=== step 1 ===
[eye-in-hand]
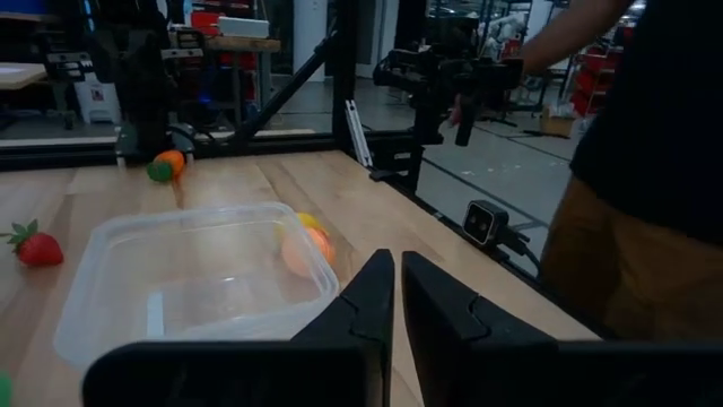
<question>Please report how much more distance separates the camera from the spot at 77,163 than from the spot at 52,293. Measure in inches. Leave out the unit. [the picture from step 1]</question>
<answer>10.9</answer>
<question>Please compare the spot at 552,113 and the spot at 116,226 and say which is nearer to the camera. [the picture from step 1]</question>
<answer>spot at 116,226</answer>
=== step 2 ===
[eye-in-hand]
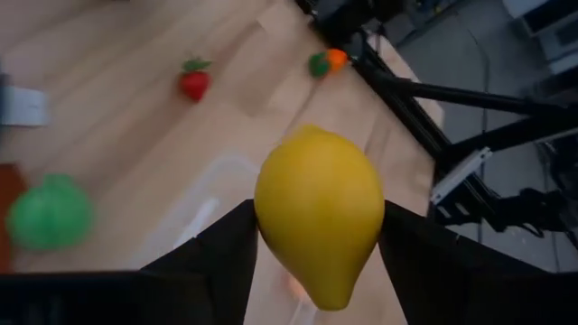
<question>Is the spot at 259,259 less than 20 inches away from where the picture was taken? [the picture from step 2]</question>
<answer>Yes.</answer>
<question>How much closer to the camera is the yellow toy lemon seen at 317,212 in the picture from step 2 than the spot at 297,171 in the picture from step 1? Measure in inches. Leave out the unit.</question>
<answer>23.5</answer>
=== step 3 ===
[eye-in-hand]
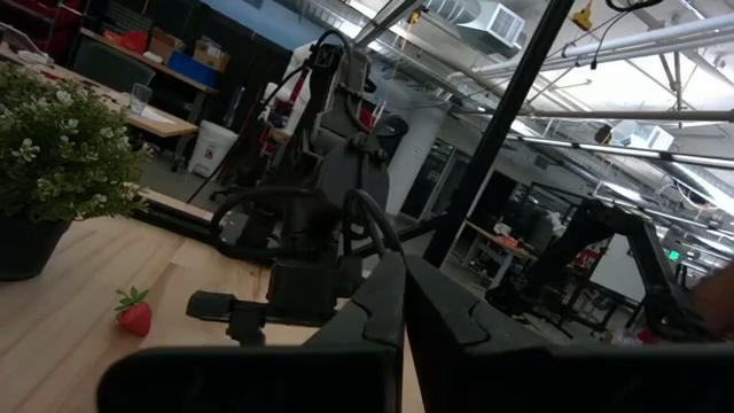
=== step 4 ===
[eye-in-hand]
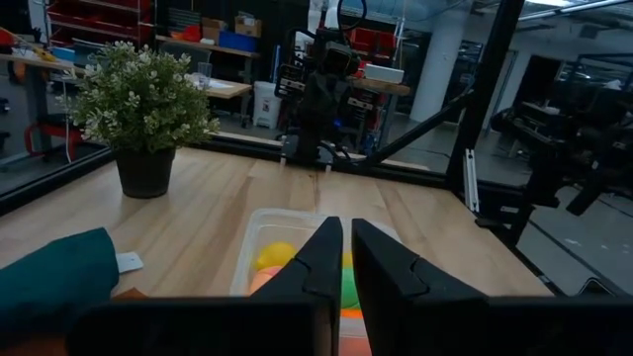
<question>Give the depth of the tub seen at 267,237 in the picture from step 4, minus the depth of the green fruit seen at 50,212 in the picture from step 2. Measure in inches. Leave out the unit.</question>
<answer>7.2</answer>
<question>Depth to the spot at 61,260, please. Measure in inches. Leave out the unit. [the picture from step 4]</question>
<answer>10.7</answer>
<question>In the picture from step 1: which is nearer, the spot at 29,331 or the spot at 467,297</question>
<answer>spot at 467,297</answer>
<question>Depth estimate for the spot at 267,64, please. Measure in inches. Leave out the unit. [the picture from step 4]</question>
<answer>177.5</answer>
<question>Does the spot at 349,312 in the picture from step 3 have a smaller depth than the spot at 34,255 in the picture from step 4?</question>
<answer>Yes.</answer>
